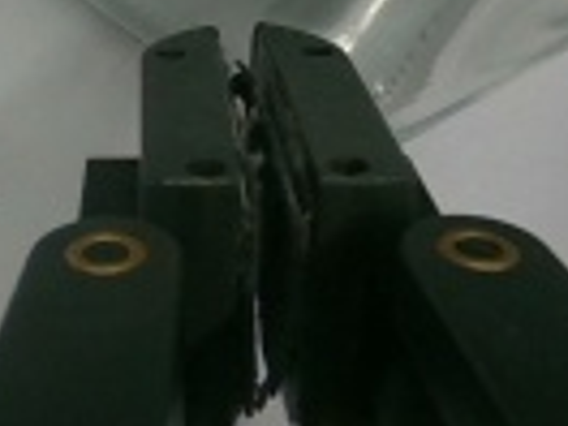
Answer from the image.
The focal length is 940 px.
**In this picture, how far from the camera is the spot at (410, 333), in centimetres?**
7

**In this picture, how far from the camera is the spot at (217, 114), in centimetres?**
9

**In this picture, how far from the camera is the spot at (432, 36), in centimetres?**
15

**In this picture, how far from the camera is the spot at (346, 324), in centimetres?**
8

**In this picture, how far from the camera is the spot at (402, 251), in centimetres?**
8

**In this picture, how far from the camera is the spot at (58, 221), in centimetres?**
12

